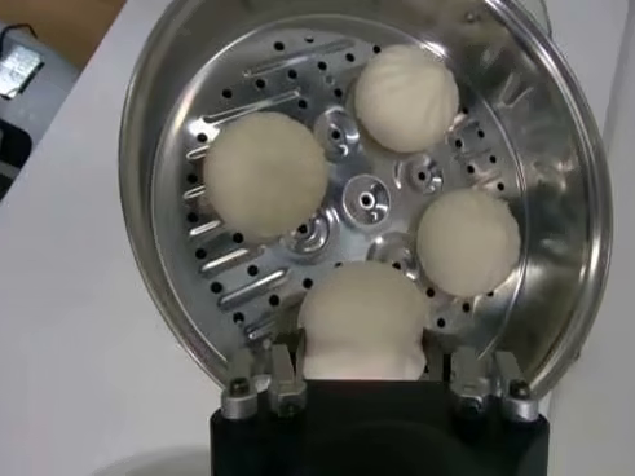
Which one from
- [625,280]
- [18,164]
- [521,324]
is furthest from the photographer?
[18,164]

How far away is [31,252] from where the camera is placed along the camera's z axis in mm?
381

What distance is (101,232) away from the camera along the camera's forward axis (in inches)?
15.61

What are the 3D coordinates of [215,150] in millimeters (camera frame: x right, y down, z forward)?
(-59, -51, 251)

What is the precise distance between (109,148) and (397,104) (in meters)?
0.281

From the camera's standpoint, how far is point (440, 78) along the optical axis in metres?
0.285

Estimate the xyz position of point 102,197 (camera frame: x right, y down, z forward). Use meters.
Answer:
(-0.197, -0.038, 0.402)

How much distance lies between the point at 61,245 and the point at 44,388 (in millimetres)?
121

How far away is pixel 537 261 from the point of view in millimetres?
316

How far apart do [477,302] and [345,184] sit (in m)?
0.135

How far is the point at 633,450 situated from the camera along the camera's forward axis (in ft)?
1.576

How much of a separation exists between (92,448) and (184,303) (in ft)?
0.682

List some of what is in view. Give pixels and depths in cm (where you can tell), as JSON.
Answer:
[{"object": "steamer floor", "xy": [366, 201], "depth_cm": 30.5}, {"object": "held baozi", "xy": [364, 320]}]

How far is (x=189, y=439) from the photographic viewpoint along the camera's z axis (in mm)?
382

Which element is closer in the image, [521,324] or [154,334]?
[521,324]

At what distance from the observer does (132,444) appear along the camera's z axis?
371 mm

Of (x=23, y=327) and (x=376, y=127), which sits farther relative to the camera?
(x=23, y=327)

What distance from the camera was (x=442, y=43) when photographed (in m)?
0.324
